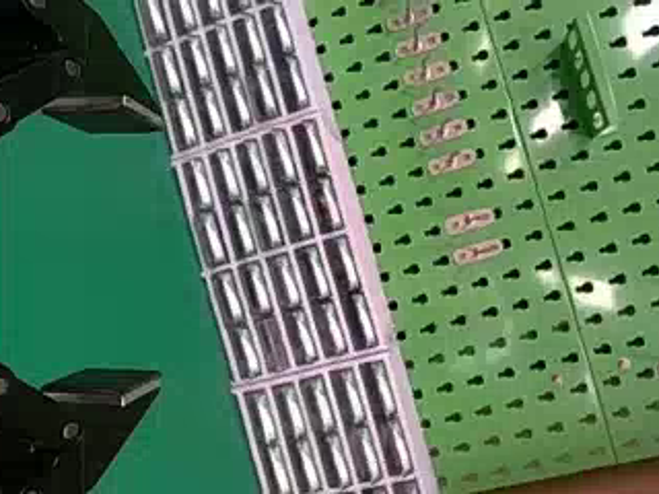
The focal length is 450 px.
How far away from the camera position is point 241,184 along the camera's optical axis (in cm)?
61.7

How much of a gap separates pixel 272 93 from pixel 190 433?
0.438 m

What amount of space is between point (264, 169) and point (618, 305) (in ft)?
1.856

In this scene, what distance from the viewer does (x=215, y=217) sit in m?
0.625

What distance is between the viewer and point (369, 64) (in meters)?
0.736

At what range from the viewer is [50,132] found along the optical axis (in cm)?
43.9

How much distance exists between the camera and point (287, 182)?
60.3cm

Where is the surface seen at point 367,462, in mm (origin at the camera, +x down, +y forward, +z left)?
(282, 576, -50)

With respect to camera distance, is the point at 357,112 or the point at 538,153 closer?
the point at 538,153

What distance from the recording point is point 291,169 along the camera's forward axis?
60.0 cm

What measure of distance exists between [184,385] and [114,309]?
0.130 meters

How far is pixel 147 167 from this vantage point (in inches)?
22.81

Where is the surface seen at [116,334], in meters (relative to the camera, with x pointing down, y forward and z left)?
(0.085, 0.443, 0.206)

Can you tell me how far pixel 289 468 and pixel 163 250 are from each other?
0.331m

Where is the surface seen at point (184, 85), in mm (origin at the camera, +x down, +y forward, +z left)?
(-227, 637, 202)

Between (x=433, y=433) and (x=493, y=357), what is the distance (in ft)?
0.522

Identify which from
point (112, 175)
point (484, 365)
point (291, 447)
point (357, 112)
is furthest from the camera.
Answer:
point (357, 112)

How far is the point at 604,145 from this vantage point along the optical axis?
0.655 m

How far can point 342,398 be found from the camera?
586mm

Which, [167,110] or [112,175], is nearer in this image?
[112,175]

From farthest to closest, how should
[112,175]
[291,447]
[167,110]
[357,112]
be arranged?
[357,112] → [167,110] → [291,447] → [112,175]

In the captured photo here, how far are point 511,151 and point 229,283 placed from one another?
1.553ft

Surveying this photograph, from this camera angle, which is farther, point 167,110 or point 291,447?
point 167,110
